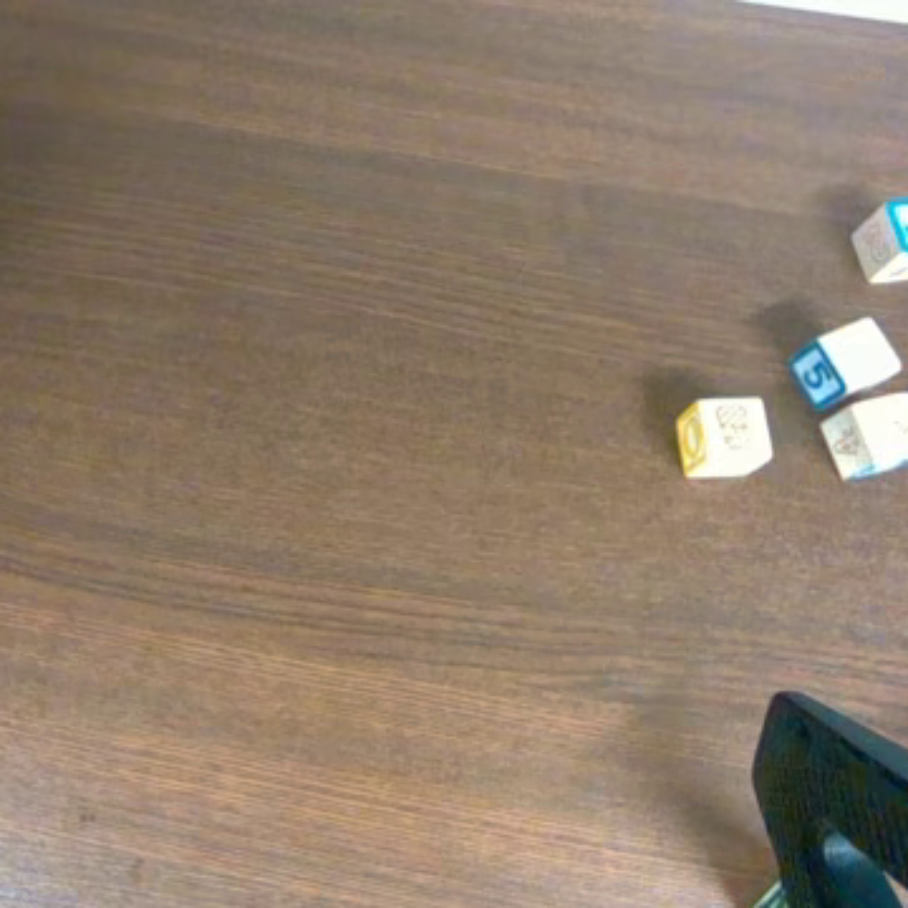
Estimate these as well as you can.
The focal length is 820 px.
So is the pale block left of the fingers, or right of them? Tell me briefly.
Hmm, right.
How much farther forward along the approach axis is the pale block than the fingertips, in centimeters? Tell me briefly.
Approximately 27.2 centimeters.
